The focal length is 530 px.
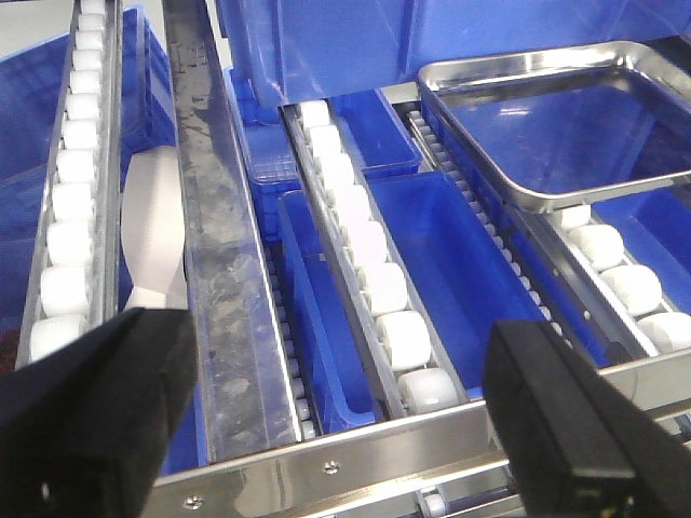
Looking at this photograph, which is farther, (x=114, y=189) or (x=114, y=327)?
(x=114, y=189)

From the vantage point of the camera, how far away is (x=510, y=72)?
47.0 cm

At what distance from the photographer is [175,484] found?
203 mm

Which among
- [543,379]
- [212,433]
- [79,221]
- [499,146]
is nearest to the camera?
[543,379]

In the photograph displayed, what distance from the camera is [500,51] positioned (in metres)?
0.459

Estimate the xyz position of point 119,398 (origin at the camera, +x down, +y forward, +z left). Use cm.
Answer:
(2.6, 8.7, 3.4)

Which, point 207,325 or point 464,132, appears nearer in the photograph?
point 207,325

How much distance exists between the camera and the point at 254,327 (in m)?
0.268

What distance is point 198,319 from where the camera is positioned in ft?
0.936

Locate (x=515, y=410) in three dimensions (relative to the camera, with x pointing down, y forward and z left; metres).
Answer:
(0.032, 0.096, -0.033)

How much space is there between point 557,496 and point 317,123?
381 mm

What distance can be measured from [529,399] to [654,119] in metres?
0.485

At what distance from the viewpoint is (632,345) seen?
0.300m

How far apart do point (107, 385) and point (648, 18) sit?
58.0 centimetres

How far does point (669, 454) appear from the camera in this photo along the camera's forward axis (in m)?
0.074

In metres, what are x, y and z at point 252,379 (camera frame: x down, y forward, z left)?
(0.069, 0.256, 0.039)

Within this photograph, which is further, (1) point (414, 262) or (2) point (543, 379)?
(1) point (414, 262)

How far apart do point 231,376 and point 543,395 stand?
0.189m

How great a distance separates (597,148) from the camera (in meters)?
0.483

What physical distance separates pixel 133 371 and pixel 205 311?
0.187m

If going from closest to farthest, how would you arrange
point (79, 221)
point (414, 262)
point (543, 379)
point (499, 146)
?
1. point (543, 379)
2. point (79, 221)
3. point (499, 146)
4. point (414, 262)

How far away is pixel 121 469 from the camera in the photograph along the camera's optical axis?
7.9 cm

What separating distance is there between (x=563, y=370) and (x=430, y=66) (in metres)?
0.414
